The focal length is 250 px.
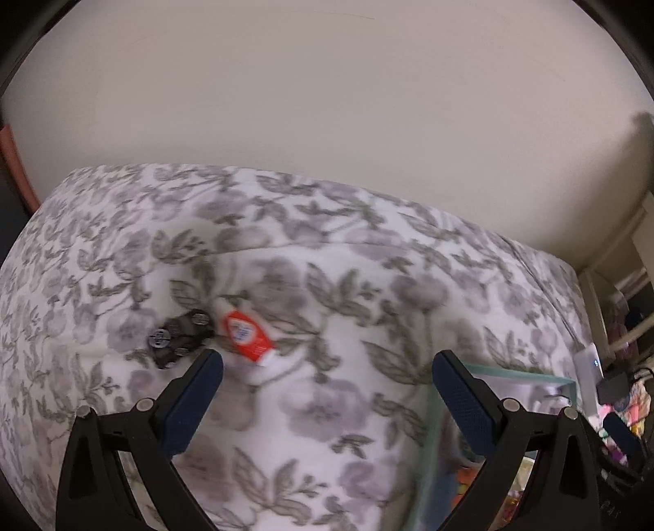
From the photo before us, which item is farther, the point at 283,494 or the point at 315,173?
the point at 315,173

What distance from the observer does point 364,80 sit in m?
0.236

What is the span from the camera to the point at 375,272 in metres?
0.270

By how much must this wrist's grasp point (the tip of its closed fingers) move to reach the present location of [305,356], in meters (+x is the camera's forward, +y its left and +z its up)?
(0.085, 0.018, -0.032)

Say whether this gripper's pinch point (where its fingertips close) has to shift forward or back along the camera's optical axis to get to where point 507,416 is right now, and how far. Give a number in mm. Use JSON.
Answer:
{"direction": "back", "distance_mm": 76}

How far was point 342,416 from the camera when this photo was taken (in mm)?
190

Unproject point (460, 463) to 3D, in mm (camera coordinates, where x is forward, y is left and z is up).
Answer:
(161, -124, -168)

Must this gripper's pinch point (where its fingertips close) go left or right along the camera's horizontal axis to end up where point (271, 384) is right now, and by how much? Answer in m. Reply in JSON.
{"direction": "left", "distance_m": 0.046}

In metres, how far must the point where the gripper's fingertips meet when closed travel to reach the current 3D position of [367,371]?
0.102

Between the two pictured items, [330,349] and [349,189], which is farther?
[349,189]

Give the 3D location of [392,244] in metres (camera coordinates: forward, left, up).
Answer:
(0.297, -0.081, 0.045)

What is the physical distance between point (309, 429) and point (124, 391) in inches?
7.25

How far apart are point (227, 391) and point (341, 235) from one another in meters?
0.210

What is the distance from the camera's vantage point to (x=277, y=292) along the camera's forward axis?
246 mm

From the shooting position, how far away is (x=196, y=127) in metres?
0.316

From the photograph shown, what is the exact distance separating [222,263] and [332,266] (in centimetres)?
12.0

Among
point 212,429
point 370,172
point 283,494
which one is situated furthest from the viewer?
point 370,172

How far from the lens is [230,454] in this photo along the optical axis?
0.160m

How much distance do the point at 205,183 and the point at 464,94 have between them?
0.383 m

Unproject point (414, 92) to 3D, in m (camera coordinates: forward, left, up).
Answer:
(0.235, -0.111, 0.235)

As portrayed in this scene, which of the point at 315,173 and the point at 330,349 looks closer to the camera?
the point at 330,349

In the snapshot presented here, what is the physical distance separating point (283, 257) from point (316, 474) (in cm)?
21.5

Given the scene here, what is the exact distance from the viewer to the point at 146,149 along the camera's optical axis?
0.353 metres

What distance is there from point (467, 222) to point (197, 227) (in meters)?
0.388

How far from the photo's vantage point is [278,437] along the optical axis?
0.175m

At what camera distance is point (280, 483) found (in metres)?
0.152

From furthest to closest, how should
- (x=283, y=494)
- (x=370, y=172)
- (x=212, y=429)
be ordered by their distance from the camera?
(x=370, y=172) > (x=212, y=429) > (x=283, y=494)
